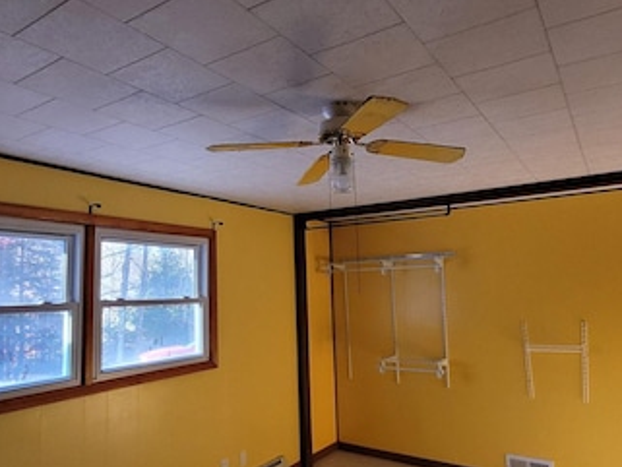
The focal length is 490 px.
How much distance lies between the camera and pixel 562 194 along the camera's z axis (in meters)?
4.36

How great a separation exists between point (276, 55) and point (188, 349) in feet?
9.27

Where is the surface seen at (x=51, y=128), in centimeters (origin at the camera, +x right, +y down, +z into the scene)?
(-128, -51, 229)

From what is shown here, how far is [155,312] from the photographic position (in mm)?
3623

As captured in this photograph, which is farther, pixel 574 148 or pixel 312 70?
pixel 574 148

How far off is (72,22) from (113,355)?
2454 millimetres

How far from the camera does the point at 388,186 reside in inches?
160

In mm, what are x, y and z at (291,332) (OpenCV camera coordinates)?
(-226, 1001, 4982)

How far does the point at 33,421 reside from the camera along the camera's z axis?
271 centimetres

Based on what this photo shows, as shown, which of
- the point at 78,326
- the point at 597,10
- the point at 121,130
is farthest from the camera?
the point at 78,326

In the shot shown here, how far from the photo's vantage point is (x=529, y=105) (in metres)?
2.34

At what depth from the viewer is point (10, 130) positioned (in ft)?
7.55

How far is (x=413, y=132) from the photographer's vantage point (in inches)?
102

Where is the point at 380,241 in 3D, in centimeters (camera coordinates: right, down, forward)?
(70, 8, 526)

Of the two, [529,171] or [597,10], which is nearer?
[597,10]

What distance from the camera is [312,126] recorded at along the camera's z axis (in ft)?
7.98

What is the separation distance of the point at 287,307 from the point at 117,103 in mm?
3278

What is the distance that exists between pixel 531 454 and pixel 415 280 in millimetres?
1789

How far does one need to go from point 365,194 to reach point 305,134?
181 centimetres

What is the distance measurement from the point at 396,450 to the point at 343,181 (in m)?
3.78

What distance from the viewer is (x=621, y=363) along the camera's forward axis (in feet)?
13.6

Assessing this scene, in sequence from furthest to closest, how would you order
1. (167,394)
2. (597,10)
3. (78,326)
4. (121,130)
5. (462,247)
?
(462,247), (167,394), (78,326), (121,130), (597,10)
